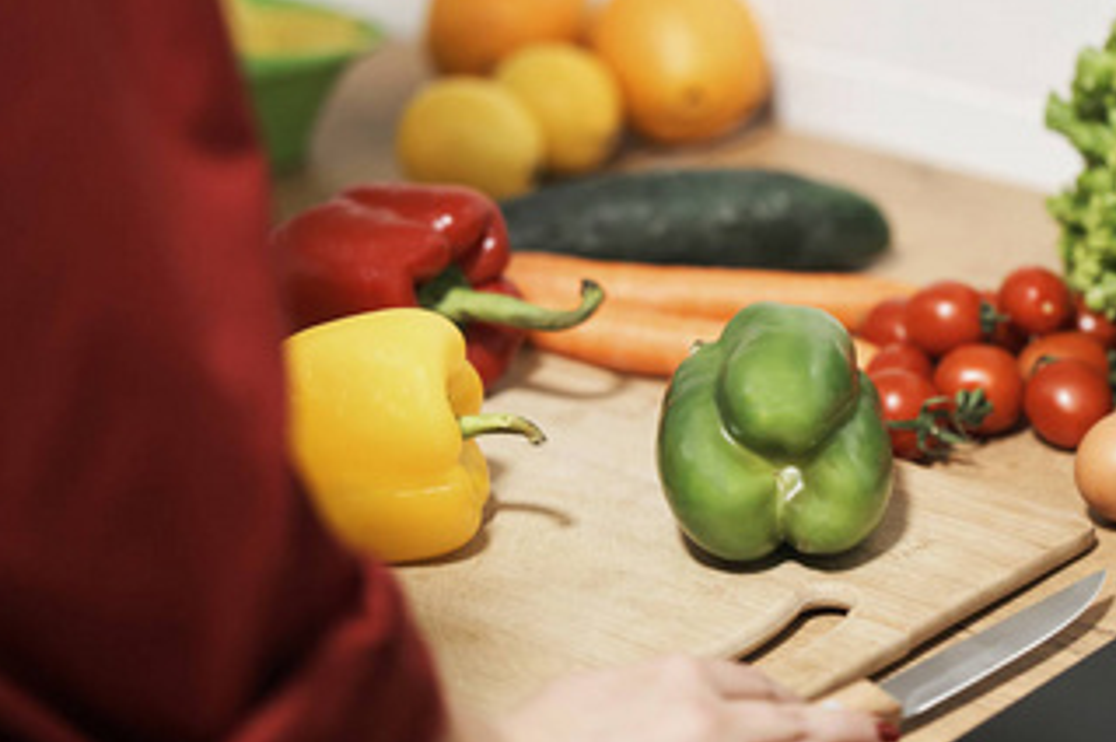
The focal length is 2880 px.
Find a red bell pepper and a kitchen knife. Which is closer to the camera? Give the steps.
Red bell pepper: at (414, 264), depth ~ 113.5 cm
Kitchen knife: at (970, 659), depth ~ 97.3 cm
Compare the depths: 97.3 < 113.5
Closer: kitchen knife
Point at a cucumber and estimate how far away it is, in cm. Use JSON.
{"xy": [701, 218], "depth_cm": 129.3}
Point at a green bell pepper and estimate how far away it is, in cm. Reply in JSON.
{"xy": [774, 439], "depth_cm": 100.6}
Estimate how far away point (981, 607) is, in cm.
101.1
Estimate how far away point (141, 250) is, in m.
0.787
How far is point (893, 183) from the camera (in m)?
1.403
